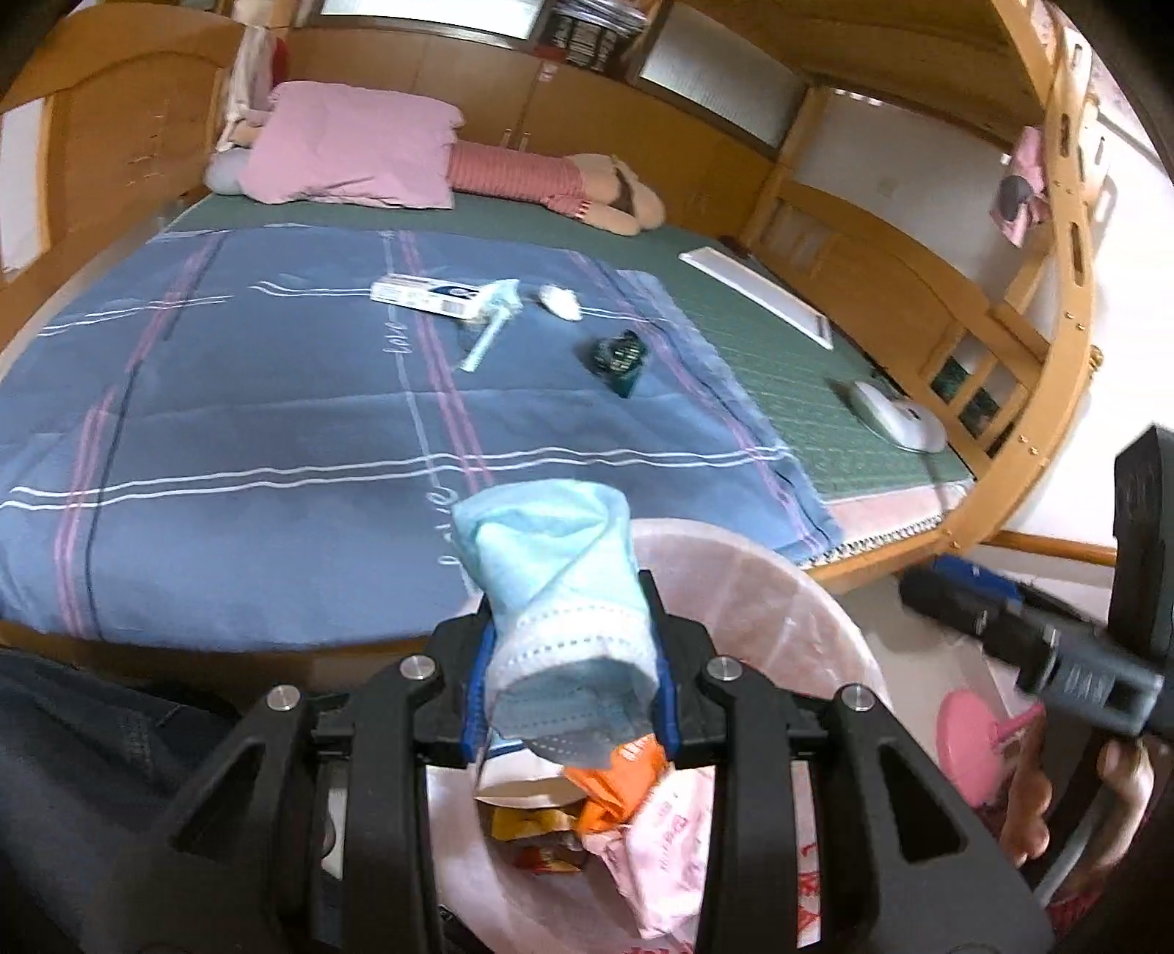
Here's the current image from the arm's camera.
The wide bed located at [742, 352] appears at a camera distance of 76 cm.
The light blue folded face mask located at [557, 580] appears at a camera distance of 9 cm.
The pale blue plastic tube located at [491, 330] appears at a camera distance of 46 cm.
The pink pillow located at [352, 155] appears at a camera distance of 70 cm.
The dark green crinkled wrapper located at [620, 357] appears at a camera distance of 49 cm.
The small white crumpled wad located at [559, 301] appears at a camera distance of 58 cm.
